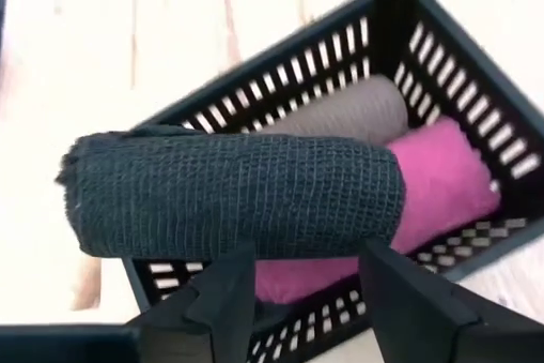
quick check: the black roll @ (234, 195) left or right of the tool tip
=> left
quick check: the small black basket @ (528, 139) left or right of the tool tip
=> right
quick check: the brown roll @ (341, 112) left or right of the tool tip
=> right
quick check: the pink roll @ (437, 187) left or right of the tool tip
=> right
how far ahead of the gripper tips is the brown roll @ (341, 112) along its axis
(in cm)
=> about 4.7 cm
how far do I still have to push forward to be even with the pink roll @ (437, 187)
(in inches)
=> about 0.8 in
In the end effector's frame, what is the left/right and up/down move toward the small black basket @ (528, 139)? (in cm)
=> 7.2 cm to the right, then 3.4 cm up
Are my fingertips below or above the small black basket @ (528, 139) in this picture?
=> below
